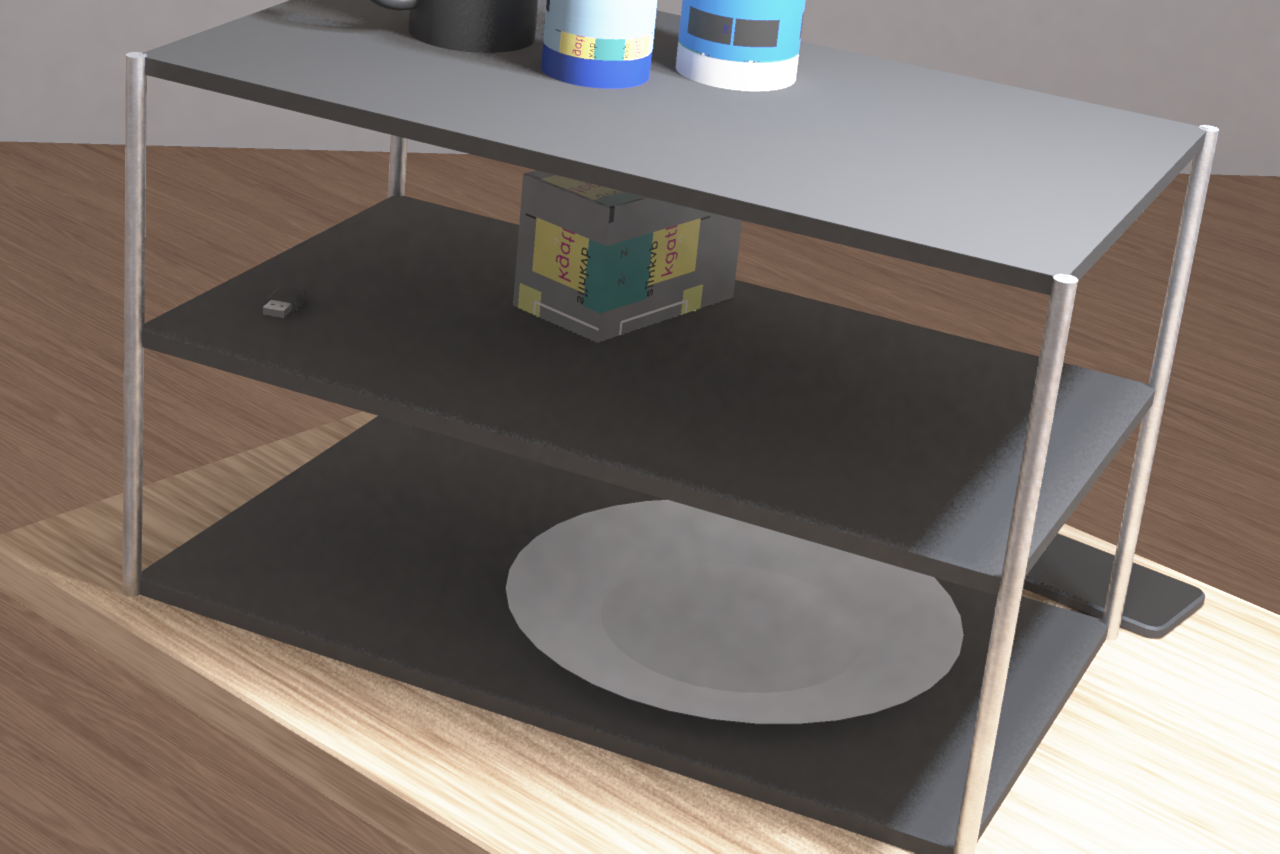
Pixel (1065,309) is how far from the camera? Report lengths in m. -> 1.07 m or so.
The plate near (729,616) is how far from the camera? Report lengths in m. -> 1.38 m or so.
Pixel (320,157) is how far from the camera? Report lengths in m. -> 4.93 m or so.
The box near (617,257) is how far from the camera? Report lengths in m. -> 1.33 m or so.
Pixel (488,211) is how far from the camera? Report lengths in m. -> 4.73 m or so.
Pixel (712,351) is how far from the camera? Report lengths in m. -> 1.35 m or so.
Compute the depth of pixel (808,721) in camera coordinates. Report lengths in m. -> It's 1.26 m away.
